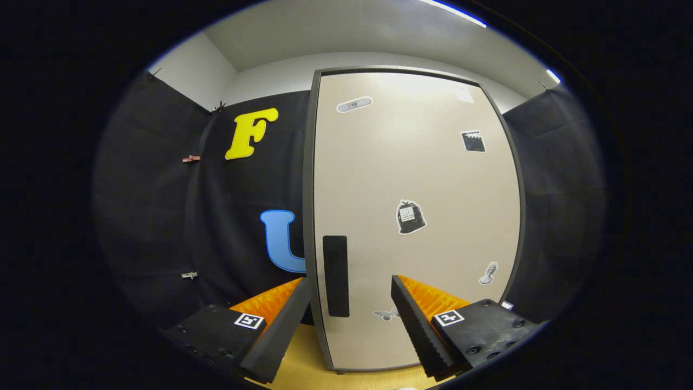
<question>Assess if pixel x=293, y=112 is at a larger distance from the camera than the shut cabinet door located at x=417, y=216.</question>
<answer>yes</answer>
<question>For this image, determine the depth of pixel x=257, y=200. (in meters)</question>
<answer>~0.673 m</answer>
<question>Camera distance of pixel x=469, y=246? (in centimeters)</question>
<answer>~21.7 cm</answer>
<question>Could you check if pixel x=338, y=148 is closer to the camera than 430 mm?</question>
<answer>yes</answer>
